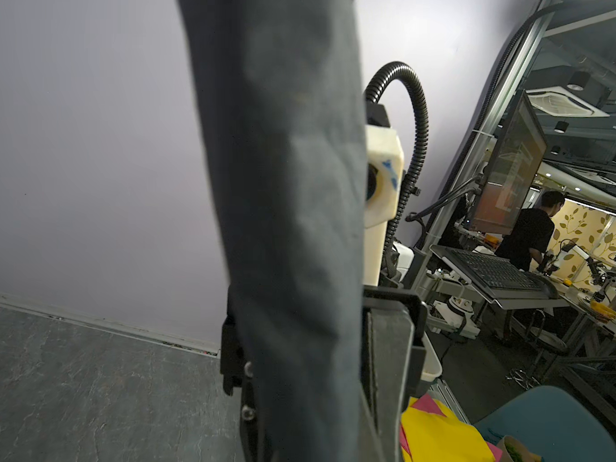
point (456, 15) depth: 0.574 m
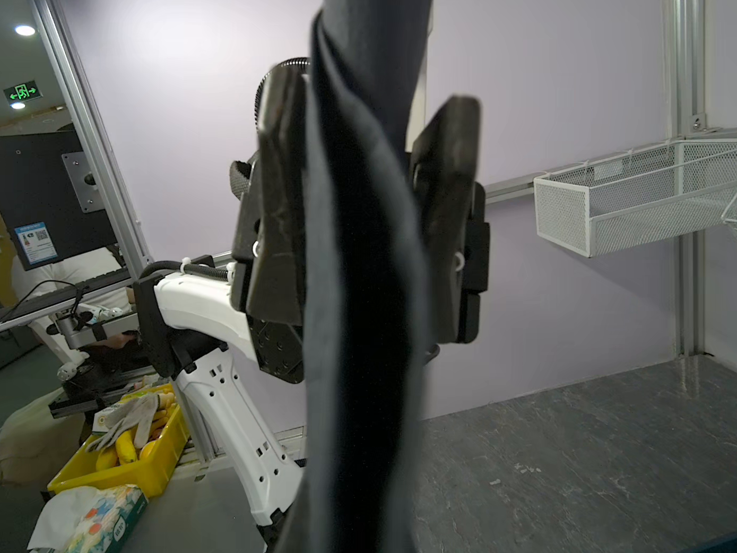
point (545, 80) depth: 0.646 m
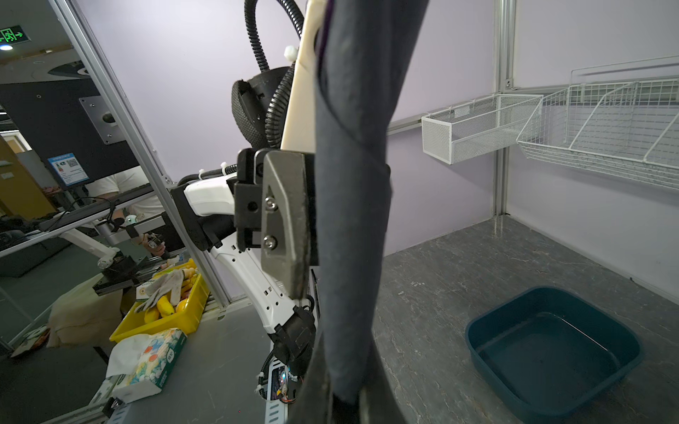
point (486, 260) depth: 0.690 m
